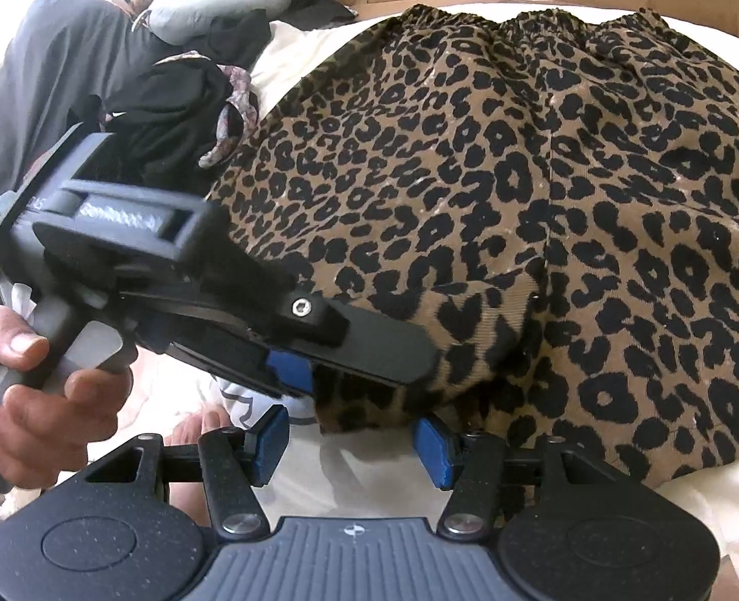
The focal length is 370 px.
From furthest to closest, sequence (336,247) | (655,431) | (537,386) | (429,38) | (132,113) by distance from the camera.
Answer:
(132,113) > (429,38) > (336,247) > (537,386) > (655,431)

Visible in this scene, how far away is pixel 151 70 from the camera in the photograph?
436 millimetres

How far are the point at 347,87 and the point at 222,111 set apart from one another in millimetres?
179

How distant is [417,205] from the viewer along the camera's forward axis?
0.215 meters

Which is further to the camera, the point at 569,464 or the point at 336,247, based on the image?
the point at 336,247

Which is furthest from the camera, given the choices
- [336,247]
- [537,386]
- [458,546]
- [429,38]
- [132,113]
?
[132,113]

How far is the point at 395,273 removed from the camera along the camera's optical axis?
196 mm

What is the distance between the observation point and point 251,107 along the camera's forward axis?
0.407 m

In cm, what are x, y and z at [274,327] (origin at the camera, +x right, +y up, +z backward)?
(-2.9, -0.8, -11.1)

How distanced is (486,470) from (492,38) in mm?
347

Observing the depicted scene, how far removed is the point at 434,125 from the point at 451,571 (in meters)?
0.255

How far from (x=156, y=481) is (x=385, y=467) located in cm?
12.9

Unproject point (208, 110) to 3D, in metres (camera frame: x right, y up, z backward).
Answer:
(-0.192, 0.234, -0.385)

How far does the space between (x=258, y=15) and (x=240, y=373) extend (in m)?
0.589

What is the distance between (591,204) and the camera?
0.169m

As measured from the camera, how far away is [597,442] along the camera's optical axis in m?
0.122

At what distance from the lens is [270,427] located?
101 mm

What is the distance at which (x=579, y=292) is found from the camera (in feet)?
0.510

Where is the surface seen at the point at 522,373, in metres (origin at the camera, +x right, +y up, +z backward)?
(0.066, -0.031, -0.150)

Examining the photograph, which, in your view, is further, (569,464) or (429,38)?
(429,38)

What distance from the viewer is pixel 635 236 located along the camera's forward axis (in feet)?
0.499

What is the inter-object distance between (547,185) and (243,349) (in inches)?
7.05

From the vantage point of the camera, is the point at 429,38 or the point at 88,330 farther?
the point at 429,38
